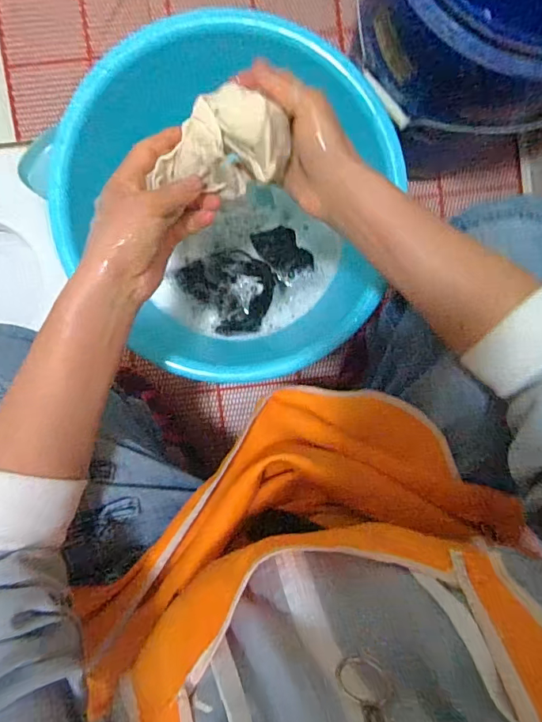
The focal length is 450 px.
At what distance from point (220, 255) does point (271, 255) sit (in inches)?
2.48

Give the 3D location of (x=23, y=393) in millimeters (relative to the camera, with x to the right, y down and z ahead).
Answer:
(-162, 21, 294)

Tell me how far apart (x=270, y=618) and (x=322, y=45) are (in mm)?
482

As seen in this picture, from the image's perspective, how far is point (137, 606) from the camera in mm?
348

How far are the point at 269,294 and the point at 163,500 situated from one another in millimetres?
281

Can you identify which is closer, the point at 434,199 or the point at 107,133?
the point at 107,133

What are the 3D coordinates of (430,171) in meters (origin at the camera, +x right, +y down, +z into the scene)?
(0.268, -0.320, 0.763)

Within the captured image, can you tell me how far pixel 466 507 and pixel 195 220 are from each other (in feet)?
1.060

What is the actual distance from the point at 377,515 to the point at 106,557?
0.750ft

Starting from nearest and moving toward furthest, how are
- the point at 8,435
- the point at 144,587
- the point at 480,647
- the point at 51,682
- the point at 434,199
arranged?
1. the point at 480,647
2. the point at 51,682
3. the point at 8,435
4. the point at 144,587
5. the point at 434,199

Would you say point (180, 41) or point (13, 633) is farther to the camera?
point (180, 41)

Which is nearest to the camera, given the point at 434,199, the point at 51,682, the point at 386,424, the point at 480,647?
the point at 480,647

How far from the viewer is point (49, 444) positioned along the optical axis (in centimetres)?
29.6

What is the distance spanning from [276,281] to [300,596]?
402 mm

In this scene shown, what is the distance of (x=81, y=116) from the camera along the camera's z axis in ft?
1.434

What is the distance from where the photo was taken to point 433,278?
0.314m

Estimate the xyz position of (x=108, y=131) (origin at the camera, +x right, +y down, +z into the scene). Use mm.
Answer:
(-162, -228, 452)

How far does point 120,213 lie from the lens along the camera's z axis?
1.032 feet

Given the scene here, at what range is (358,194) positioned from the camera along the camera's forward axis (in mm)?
328

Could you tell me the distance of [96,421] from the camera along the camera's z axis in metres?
0.327

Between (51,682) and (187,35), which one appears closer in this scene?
(51,682)

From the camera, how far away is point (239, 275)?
0.565 m

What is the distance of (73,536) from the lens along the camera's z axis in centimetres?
34.5
